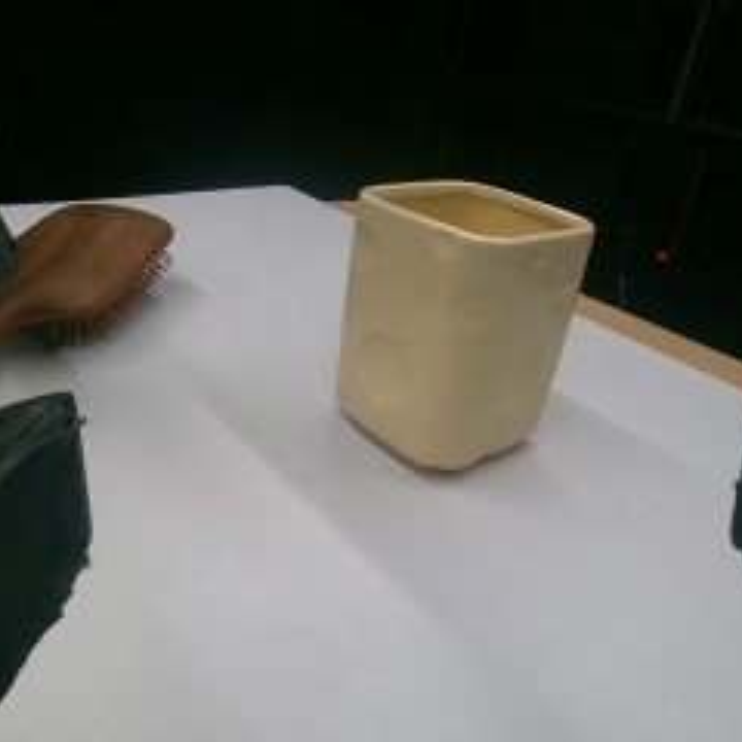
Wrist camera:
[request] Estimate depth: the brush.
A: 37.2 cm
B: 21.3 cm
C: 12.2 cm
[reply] A
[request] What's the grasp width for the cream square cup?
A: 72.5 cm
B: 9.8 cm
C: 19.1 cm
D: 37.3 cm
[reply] B
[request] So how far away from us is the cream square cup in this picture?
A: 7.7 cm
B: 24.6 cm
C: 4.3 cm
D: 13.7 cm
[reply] B
